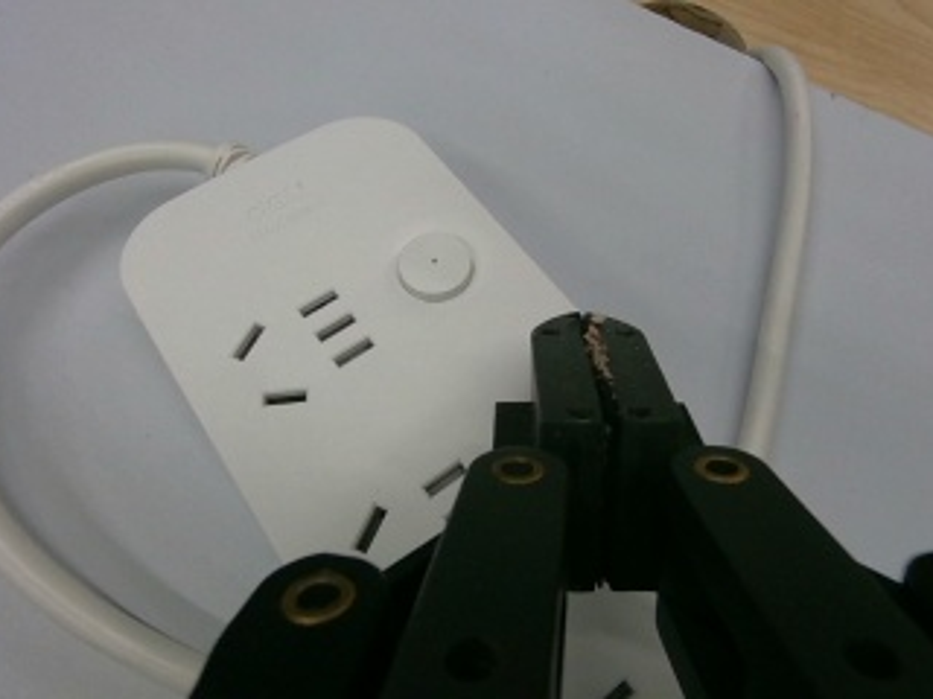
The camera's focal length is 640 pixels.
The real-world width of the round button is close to 0.6 in.
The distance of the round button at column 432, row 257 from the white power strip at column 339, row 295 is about 0.7 in.
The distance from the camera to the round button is 4.8 in.
